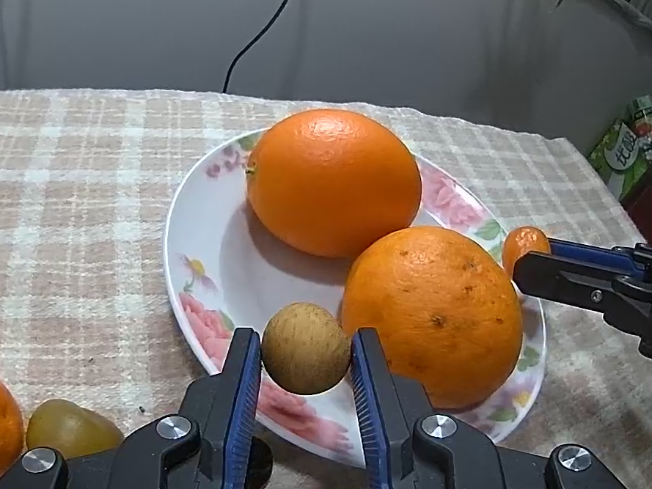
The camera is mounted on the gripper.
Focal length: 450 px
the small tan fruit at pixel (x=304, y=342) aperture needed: 0.023 m.
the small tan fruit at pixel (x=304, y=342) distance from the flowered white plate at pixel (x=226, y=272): 0.075 m.
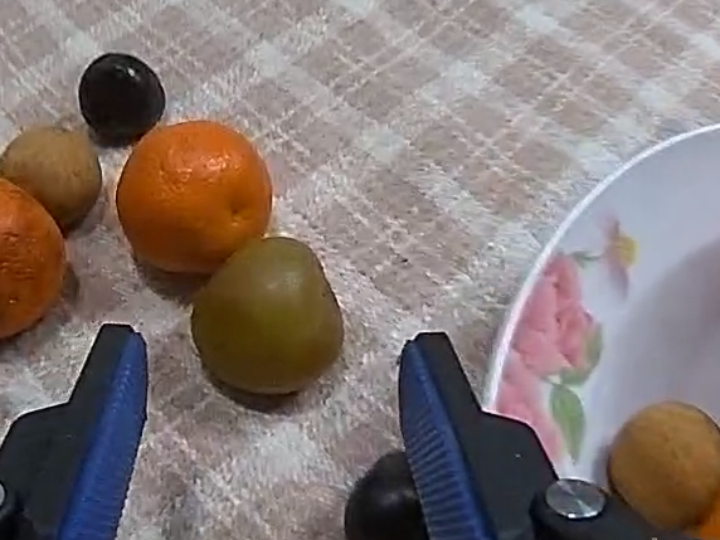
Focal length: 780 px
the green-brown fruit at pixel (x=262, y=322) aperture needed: 0.032 m.
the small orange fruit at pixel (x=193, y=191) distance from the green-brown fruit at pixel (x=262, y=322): 0.035 m.
